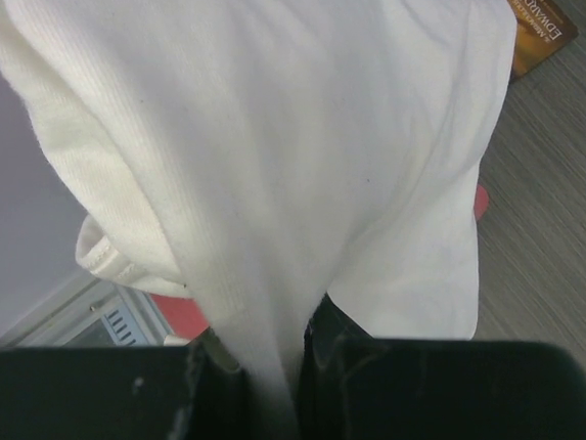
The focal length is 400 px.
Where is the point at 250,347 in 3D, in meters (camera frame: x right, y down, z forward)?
(-0.008, 0.025, 0.077)

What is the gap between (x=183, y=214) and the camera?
86mm

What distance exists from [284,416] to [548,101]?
0.50 m

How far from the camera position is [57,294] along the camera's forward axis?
52.0 cm

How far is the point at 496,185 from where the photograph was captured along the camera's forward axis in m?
0.45

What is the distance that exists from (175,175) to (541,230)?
0.46 meters

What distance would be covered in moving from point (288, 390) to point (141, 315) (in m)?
0.47

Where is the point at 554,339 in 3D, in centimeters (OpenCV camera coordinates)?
(27.8, 12.7, 41.7)

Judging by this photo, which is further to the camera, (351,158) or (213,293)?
(351,158)

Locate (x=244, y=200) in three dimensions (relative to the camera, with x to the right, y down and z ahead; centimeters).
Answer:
(-1.2, -0.5, 10.4)

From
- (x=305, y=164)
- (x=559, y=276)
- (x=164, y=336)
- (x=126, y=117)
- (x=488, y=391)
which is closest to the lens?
(x=488, y=391)

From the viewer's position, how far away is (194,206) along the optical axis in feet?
0.29

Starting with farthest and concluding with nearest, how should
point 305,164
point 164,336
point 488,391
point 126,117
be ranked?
1. point 164,336
2. point 305,164
3. point 126,117
4. point 488,391

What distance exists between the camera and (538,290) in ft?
1.40

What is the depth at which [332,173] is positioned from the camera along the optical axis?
0.456 ft

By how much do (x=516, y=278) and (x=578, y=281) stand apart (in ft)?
0.20

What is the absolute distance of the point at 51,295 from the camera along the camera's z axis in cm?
51.9

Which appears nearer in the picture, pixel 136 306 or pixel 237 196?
pixel 237 196

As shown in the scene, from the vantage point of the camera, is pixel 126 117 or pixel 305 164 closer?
pixel 126 117

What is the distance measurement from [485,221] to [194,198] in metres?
0.43

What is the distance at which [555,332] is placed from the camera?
1.372 feet

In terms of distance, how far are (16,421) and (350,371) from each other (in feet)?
0.09

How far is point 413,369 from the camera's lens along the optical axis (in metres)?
0.03
